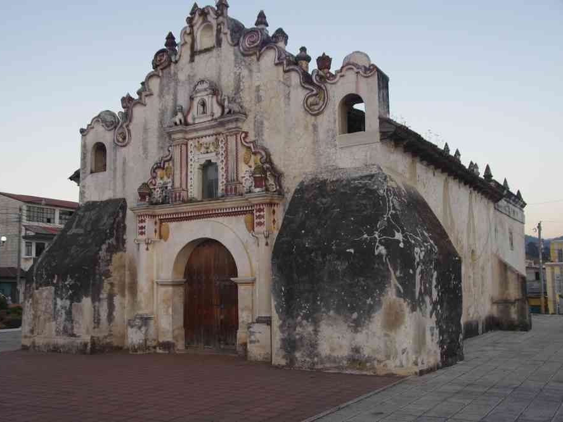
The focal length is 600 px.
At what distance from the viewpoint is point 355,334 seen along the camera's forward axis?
1018cm

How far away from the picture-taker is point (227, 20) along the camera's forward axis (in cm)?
1352

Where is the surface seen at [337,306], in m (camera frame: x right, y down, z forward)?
(0.96, 1.64, 10.37)

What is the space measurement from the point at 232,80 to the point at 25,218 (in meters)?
36.4

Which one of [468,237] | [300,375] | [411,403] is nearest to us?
[411,403]

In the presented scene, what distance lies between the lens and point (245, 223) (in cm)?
1260

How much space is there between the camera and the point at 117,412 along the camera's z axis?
7486 millimetres

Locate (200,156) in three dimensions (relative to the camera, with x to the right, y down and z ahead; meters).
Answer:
(-1.83, -1.23, 13.57)

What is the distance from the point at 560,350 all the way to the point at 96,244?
34.8 feet

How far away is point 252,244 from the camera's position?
12441mm

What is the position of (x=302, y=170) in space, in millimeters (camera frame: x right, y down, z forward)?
(425, -819, 12120)

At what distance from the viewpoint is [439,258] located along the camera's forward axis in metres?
11.1

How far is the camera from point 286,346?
35.7 ft

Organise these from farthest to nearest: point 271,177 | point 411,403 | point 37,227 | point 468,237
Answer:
point 37,227
point 468,237
point 271,177
point 411,403

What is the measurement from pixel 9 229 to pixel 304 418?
43979 mm

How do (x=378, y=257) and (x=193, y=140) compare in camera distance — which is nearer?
(x=378, y=257)

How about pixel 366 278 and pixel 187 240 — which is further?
pixel 187 240

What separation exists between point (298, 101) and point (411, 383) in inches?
234

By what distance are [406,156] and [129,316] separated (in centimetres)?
732

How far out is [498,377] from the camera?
376 inches

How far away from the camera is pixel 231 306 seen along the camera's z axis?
1310 cm

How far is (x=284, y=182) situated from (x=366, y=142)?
192 centimetres

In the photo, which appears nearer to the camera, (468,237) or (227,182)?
(227,182)
